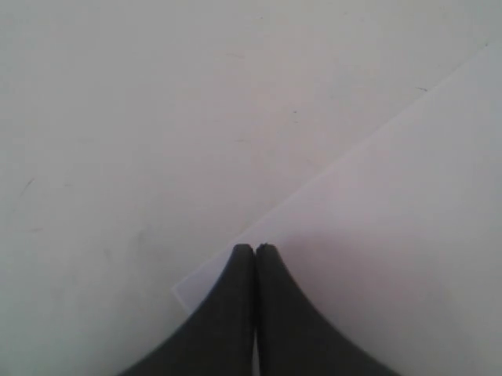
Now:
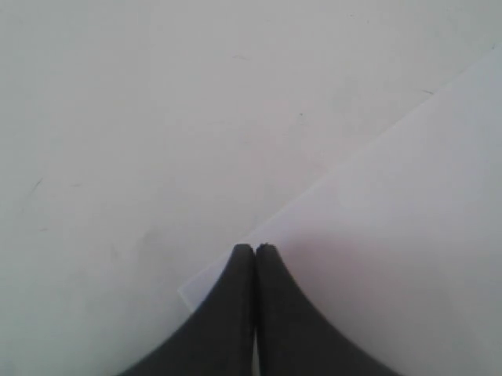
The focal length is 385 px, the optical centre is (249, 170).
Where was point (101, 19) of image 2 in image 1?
[93, 17]
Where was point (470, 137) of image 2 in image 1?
[466, 133]
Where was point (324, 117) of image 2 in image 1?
[319, 115]
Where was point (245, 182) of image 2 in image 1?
[239, 180]
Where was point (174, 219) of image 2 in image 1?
[167, 218]
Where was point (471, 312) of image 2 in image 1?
[467, 309]
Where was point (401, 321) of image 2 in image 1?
[396, 318]
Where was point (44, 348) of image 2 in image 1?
[36, 349]
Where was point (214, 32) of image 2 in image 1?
[208, 30]
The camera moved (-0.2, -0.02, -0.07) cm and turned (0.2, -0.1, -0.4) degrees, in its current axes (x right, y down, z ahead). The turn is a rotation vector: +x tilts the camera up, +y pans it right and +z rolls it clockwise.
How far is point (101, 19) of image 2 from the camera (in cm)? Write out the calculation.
Match in image 1: (93, 17)
Lens distortion: small
With the camera's turn undone = (93, 17) rotated by (-0.2, 0.1, 0.4) degrees = (95, 18)
Disparity in x = 95 − 101 = -6 px, too small to triangulate
Depth ≈ 15.9 cm
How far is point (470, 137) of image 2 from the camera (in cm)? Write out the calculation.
Match in image 1: (466, 133)
Lens distortion: small
With the camera's turn undone = (466, 133) rotated by (-0.2, 0.1, 0.4) degrees = (467, 136)
Disparity in x = 467 − 470 = -3 px, too small to triangulate
Depth ≈ 20.5 cm
